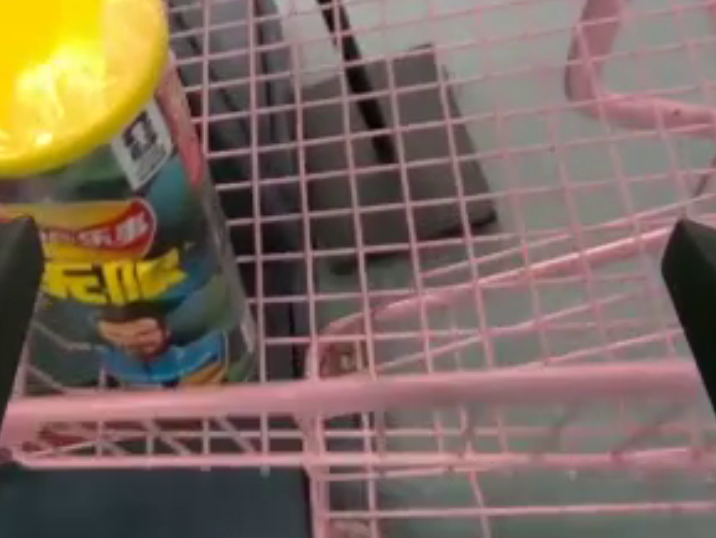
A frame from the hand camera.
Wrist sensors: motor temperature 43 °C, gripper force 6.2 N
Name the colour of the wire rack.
Pink
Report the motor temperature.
The motor temperature is 43 °C.
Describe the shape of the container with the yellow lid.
It is cylindrical, with a round top.
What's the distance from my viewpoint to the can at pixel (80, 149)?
about 7.2 inches
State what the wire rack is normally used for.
Holding or storing items
